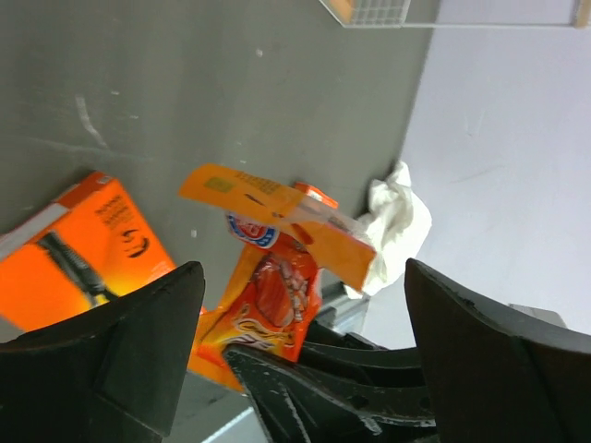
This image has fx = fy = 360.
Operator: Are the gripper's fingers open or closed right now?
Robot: They are open.
Operator: What's the depth of the surface at x=24, y=168 in this frame?
Robot: 213 mm
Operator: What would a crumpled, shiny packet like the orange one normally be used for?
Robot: It is normally used to hold and protect a packaged product.
Operator: How far into the scene is the surface at x=493, y=283, counting from the camera?
Robot: 747 mm
Operator: I'd like the distance from the camera to the pack at pixel x=272, y=295.
Robot: 166 mm
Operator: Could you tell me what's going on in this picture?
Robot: A dark gripper is reaching toward a shiny orange and red packet above a grey surface. An orange box with a dark picture on it lies to the left, and a crumpled white item sits to the right. Part of a pale container or basket shows at the top edge.
